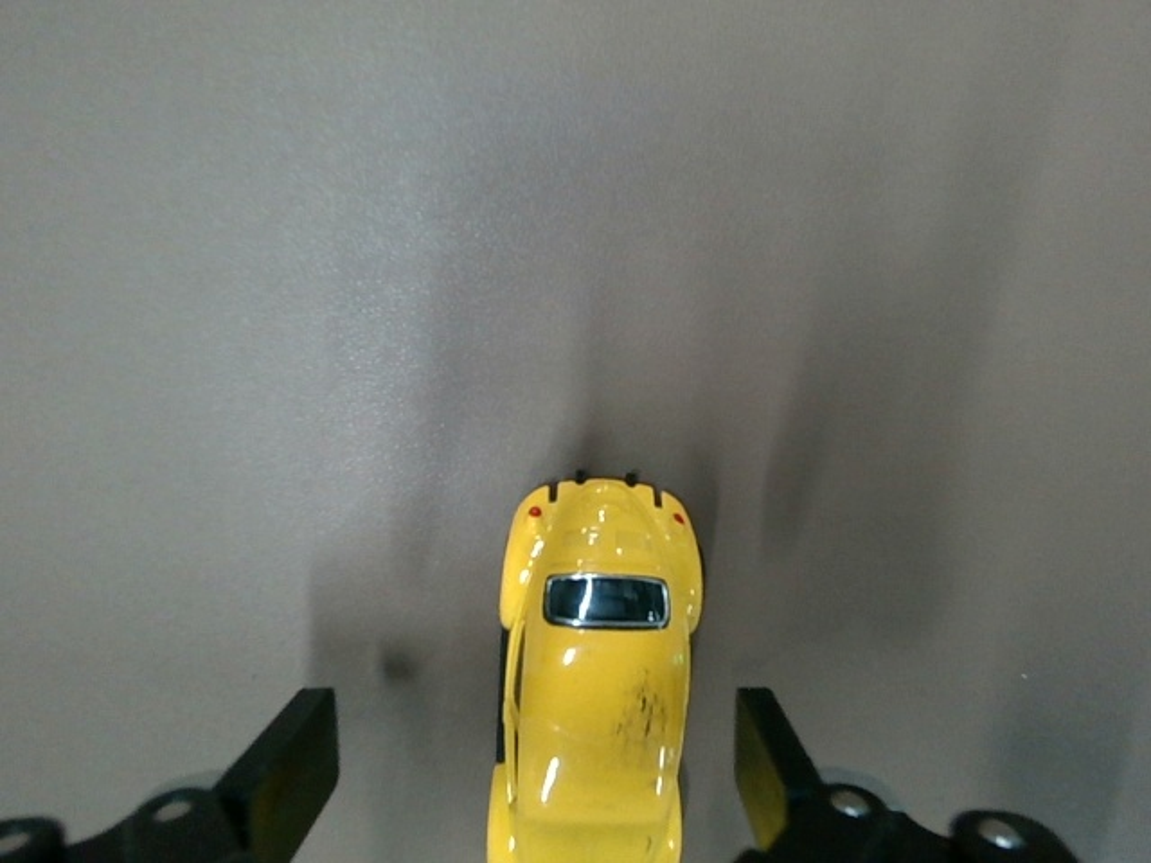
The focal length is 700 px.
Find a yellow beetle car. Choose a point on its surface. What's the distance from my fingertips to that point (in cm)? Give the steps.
Where the fingertips would meet: at (537, 702), depth ≈ 16.4 cm
Yellow beetle car: at (601, 588), depth ≈ 14.8 cm
Ahead = object depth - fingertip depth = 14.8 - 16.4 = -1.6 cm
Right of the fingertips ≈ 1.5 cm
Down from the fingertips ≈ -3.1 cm
Total distance = sqrt(ahead^2 + right^2 + down^2) = sqrt((-1.6)^2 + 1.5^2 + (-3.1)^2) = 3.8 cm
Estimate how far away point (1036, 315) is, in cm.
17.1
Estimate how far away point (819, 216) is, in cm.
16.5
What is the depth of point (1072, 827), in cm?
19.3
